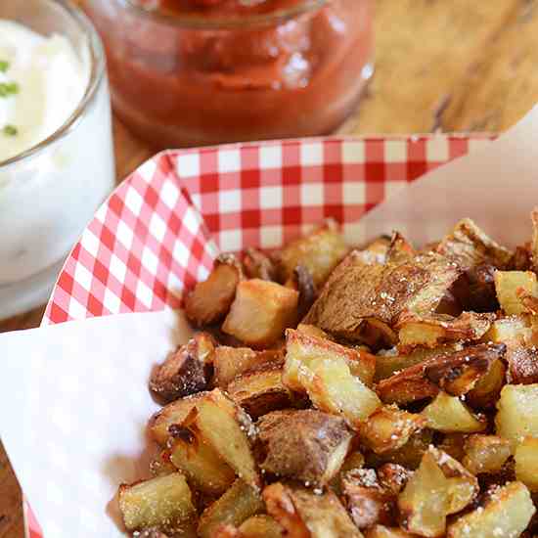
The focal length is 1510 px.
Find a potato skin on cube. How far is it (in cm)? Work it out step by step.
Position in the image: (303, 445)
Opposite edges: (258, 438), (347, 450)
Apparent span = sqrt((347 - 258)**2 + (450 - 438)**2) = 90 px
Real span ~ 1.8 cm
Depth = focal length * real span / apparent span = 1510 * 1.8 / 90 = 30.2 cm
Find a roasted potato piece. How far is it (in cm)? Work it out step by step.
Position in the image: (381, 292)
Opposite edges: (306, 316), (459, 269)
Apparent span = sqrt((459 - 306)**2 + (316 - 269)**2) = 160 px
Real span ~ 3.7 cm
Depth = focal length * real span / apparent span = 1510 * 3.7 / 160 = 34.9 cm
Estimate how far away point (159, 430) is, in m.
0.338
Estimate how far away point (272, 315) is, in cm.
35.7
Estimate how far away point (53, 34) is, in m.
0.428
